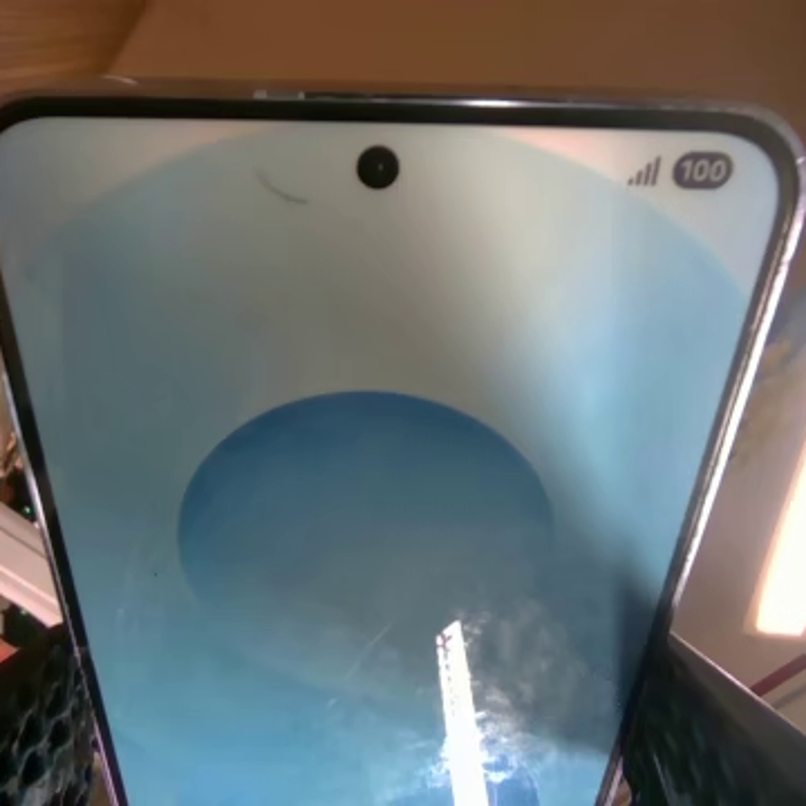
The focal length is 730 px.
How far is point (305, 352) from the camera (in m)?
0.068
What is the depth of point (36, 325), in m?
0.067
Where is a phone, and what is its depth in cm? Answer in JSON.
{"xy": [383, 314], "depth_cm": 6.6}
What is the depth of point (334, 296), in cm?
6.5
